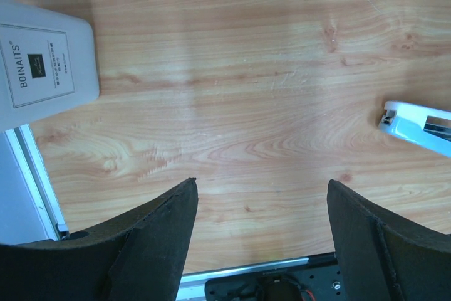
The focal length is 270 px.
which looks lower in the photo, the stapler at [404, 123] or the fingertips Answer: The fingertips
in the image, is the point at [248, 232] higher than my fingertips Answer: No
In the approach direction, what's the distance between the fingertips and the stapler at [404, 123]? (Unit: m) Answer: 0.133 m
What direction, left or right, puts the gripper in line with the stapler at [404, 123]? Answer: Right
